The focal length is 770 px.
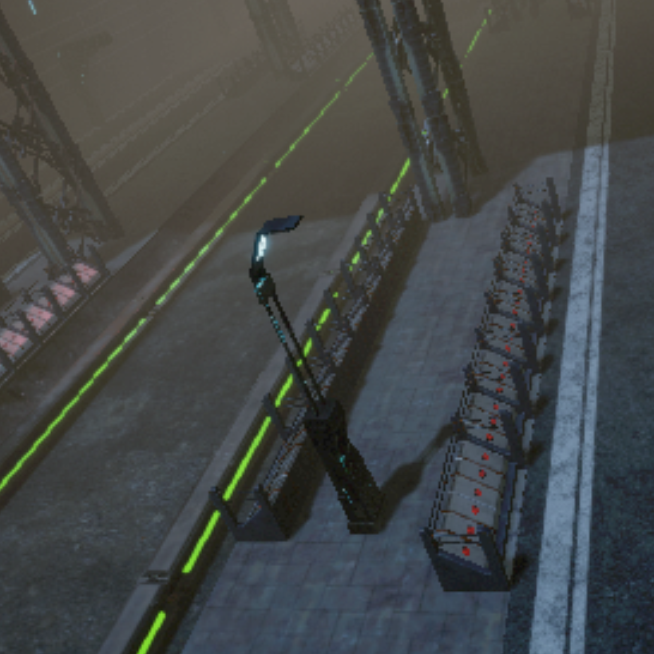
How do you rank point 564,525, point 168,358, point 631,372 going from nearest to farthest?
point 564,525
point 631,372
point 168,358

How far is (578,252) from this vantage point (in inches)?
685

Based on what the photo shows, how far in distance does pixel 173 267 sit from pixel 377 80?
63.2 feet

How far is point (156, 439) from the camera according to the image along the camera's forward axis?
767 inches

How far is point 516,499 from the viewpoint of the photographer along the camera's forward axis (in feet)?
40.0

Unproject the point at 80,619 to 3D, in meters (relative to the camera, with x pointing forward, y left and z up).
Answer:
(15.48, 4.47, -5.40)

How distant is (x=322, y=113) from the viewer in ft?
122

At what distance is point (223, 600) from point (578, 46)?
26.2 m

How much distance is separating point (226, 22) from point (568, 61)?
37874 millimetres

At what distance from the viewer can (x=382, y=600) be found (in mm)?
11713

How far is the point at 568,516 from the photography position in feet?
38.0

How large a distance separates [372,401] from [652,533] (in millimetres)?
6380

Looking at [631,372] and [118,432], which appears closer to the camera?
[631,372]

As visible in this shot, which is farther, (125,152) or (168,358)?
(125,152)

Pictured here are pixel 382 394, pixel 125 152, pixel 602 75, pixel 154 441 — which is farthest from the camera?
pixel 125 152

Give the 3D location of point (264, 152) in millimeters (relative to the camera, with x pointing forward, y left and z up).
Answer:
(34692, 2588, 7964)

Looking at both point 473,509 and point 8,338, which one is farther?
point 8,338

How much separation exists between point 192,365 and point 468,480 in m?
11.5

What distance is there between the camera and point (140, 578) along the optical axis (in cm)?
1465

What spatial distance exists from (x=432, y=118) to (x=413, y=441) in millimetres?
9254

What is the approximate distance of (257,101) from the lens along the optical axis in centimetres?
3982

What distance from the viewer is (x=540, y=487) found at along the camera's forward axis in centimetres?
1223

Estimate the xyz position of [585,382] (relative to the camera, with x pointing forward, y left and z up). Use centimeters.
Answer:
(1379, -485, -100)
